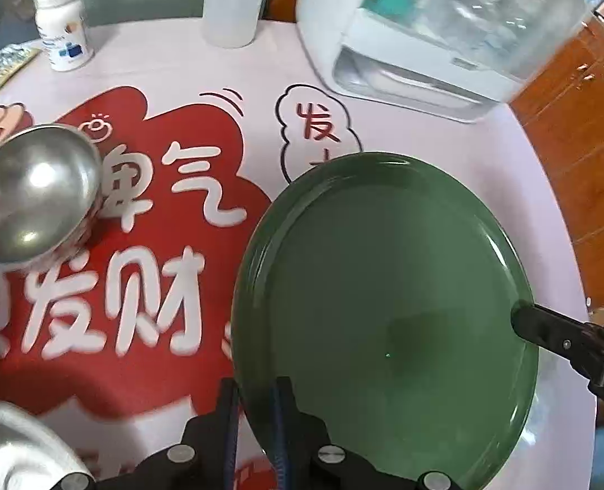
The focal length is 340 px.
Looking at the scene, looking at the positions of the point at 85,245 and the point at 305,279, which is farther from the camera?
the point at 85,245

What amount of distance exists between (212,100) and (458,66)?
243 mm

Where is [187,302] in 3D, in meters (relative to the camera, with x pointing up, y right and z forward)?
(-0.039, -0.079, 0.226)

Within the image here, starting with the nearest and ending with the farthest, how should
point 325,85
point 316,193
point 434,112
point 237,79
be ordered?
point 316,193 < point 237,79 < point 325,85 < point 434,112

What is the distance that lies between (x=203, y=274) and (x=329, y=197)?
123 mm

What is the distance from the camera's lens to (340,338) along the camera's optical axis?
0.141 metres

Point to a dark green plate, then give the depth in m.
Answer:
(385, 325), 0.151 m

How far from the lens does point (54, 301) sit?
0.196m

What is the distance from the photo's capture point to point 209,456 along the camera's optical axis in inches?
2.82

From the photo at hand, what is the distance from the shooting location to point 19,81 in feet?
0.836

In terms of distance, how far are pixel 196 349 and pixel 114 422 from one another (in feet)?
0.255

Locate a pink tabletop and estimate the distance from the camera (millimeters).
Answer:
(151, 74), 297 millimeters

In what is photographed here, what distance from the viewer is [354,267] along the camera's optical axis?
0.153 m

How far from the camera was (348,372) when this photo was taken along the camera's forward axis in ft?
0.451

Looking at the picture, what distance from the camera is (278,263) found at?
136 mm

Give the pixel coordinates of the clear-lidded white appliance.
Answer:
(436, 19)

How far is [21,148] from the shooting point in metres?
0.177

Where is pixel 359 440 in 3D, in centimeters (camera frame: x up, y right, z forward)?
(-8.1, 2.7, 12.8)

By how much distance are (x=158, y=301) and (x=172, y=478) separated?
0.583ft

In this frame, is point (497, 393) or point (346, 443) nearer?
point (346, 443)
